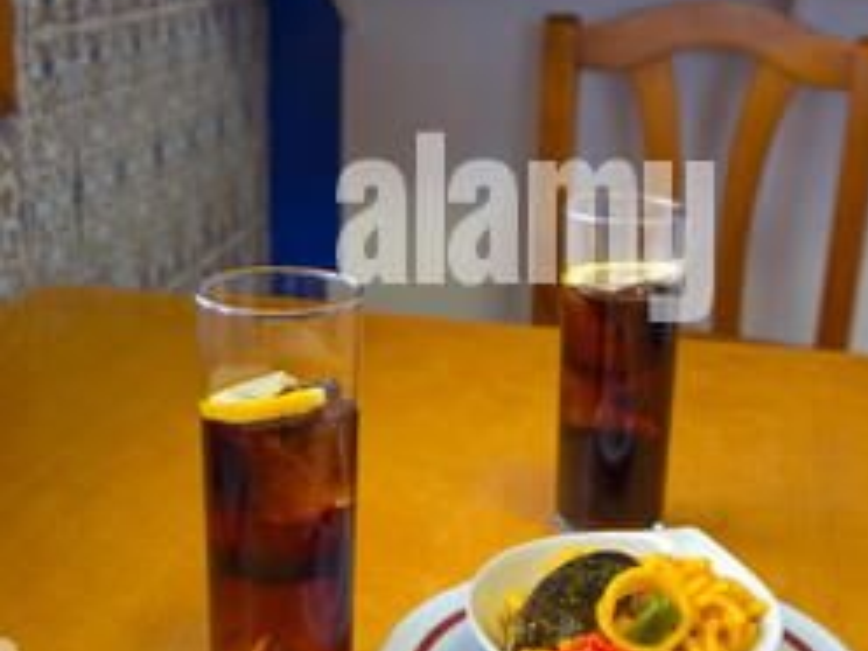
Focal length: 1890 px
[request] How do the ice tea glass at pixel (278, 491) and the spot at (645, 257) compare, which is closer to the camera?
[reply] The ice tea glass at pixel (278, 491).
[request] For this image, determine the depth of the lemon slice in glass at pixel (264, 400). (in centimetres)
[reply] 70.3 centimetres.
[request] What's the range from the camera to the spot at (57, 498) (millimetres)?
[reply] 864 millimetres.
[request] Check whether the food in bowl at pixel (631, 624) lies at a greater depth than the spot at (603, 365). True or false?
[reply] False.
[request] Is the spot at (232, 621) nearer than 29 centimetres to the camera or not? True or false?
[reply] False.
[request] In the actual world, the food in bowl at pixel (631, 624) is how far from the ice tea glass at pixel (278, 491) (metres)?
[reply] 0.138 metres.
